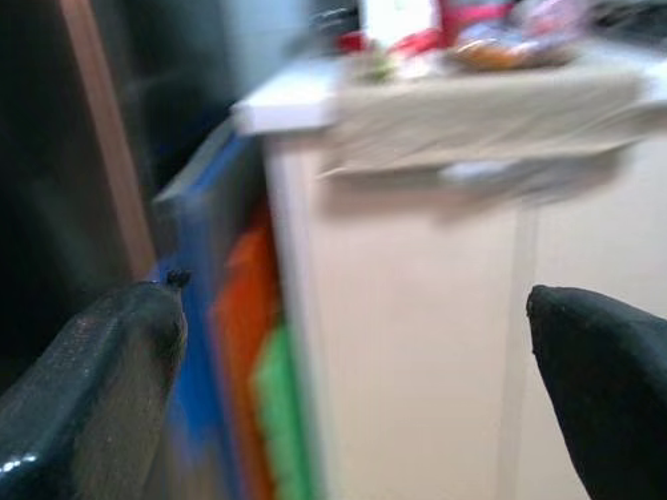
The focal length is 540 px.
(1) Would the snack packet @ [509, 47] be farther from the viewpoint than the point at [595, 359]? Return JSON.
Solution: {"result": true}
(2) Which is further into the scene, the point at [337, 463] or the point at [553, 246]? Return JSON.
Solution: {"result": "point at [337, 463]"}
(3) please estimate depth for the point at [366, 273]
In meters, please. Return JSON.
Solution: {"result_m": 0.69}
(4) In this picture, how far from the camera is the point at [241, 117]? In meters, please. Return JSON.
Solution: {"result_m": 0.61}
